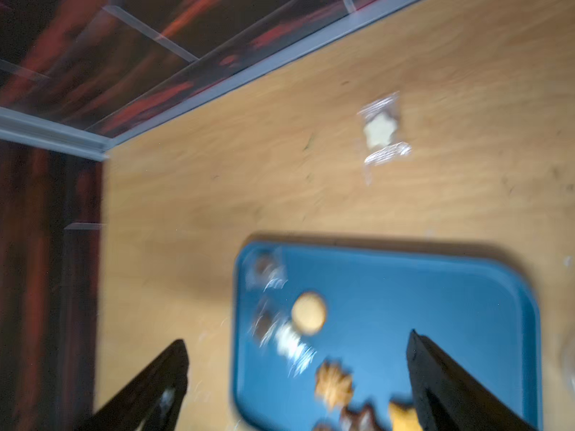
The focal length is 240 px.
- Pixel (433, 129) is how far from the camera (mm)? Number only.
= 224
- Give the depth of pixel (140, 24) relative to the camera. Measure in mm. Number only.
= 294
- Does pixel (320, 211) or pixel (154, 396) sit farther from the camera?
= pixel (320, 211)
- Relative to the camera, is pixel (322, 240) farther off than pixel (239, 397)? Yes or no?
= no
- How far from the camera would you say pixel (90, 308) is (mm)? Number only.
= 624
- Distance, pixel (90, 308) to pixel (433, 129) (mm)? Number only.
= 803
- Distance from pixel (322, 240) to pixel (140, 24) (mm)? Number only.
= 325
